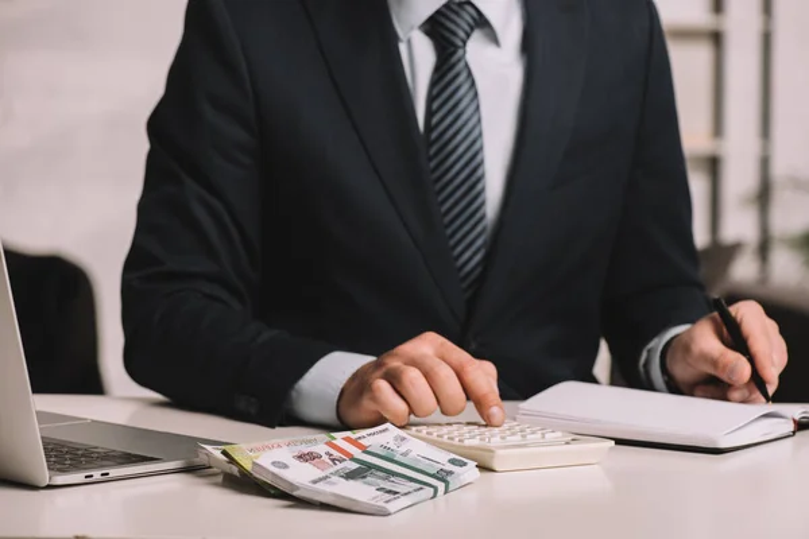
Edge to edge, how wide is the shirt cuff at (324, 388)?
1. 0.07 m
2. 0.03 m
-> 1
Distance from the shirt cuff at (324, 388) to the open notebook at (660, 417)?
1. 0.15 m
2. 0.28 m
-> 2
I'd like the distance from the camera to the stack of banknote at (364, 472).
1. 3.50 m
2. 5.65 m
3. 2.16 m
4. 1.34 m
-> 4
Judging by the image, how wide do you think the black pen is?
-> 0.01 m
